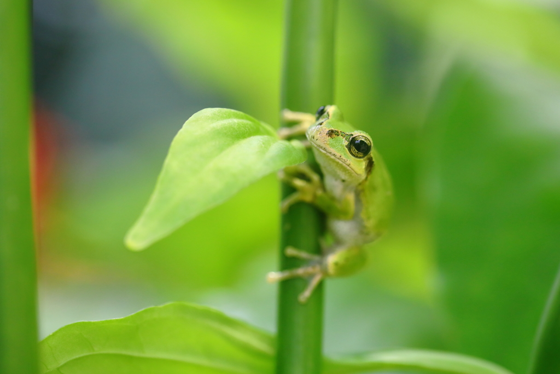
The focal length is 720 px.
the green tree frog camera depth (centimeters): 12.2
